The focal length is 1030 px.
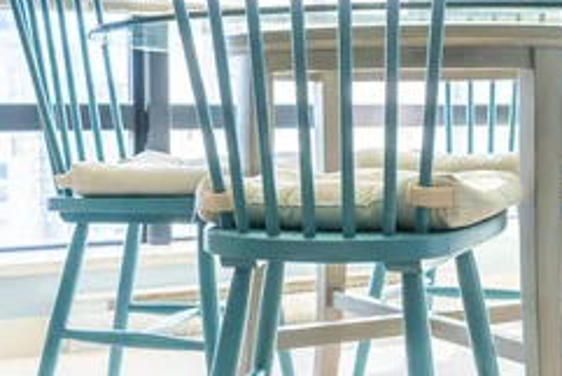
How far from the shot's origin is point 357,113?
11.3 feet

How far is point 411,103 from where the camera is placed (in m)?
3.34

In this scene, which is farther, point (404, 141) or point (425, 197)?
point (404, 141)

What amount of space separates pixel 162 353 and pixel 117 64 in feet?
2.94

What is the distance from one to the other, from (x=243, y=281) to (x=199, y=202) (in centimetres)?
13

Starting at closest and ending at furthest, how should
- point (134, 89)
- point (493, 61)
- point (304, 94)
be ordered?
point (304, 94), point (493, 61), point (134, 89)

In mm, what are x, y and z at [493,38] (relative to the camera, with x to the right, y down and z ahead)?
(340, -239, 1644)

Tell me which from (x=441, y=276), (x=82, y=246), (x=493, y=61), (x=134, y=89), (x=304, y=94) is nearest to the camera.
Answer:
(x=304, y=94)

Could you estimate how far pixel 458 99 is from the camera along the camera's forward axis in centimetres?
345

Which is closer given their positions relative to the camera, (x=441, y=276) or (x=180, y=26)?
(x=180, y=26)

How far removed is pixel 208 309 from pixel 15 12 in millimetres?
698

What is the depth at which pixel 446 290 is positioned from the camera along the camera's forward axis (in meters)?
2.39

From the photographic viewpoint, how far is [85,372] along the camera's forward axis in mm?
2636

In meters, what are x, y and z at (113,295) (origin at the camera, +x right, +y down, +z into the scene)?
(-0.47, 0.30, 2.89)

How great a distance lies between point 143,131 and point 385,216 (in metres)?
1.87

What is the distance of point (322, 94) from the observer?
90.1 inches

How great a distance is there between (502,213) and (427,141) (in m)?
0.32

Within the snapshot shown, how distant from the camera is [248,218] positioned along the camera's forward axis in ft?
4.60

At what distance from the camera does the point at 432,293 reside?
239 cm

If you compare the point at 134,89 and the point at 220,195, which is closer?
the point at 220,195

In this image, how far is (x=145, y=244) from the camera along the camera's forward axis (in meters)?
3.12

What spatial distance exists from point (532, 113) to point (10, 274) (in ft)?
5.32

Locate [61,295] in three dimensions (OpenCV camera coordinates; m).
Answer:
(-0.44, 0.21, 2.08)
